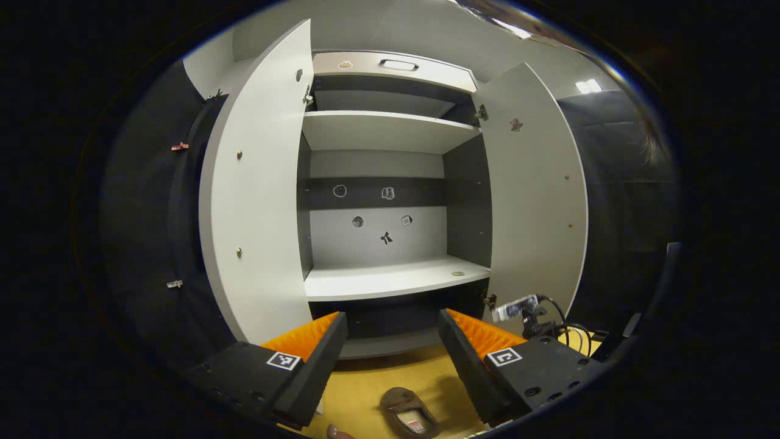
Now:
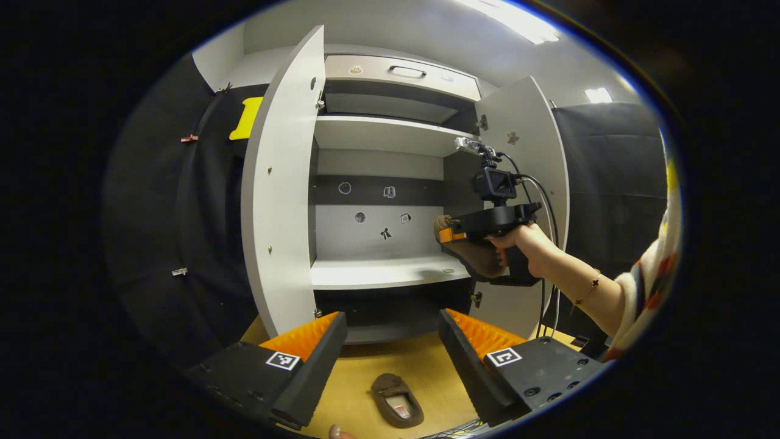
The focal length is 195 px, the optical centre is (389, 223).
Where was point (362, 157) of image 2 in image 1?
[357, 157]
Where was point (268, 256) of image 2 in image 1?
[236, 259]
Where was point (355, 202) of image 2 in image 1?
[352, 206]
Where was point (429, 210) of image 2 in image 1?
[432, 211]
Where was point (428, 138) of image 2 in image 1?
[425, 132]
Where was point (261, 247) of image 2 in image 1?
[223, 247]
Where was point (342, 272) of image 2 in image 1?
[340, 281]
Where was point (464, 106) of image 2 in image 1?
[460, 98]
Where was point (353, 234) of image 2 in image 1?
[351, 240]
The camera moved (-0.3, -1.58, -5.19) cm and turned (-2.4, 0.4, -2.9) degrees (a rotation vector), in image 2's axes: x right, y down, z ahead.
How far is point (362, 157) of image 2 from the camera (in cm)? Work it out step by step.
Same point in image 1: (357, 157)
Lens distortion: too large to triangulate
Estimated depth ≈ 68.4 cm
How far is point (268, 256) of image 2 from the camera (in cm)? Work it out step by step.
Same point in image 1: (236, 259)
Lens distortion: too large to triangulate
Estimated depth ≈ 18.7 cm
